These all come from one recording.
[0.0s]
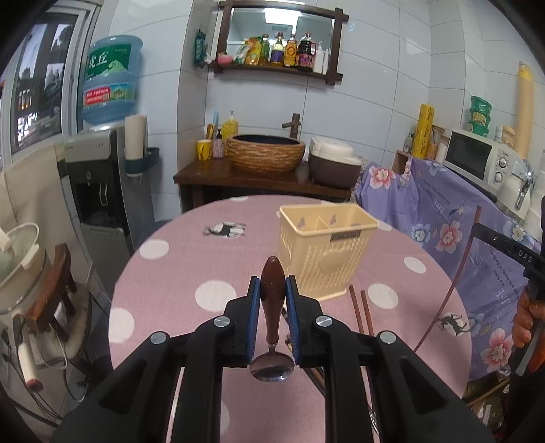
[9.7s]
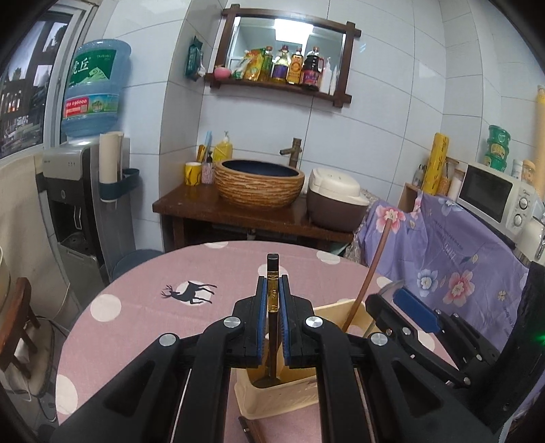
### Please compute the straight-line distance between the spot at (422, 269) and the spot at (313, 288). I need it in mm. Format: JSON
{"answer_mm": 723}

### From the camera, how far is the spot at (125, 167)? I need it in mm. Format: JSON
{"answer_mm": 681}

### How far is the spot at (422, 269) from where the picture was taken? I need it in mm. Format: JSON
{"answer_mm": 802}

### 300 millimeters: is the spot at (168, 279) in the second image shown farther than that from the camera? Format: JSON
{"answer": true}

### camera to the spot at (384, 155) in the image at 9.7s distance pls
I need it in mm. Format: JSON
{"answer_mm": 1054}

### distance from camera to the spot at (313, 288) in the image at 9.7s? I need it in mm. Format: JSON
{"answer_mm": 449}

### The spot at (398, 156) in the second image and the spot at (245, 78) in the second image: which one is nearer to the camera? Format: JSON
{"answer": "spot at (245, 78) in the second image"}

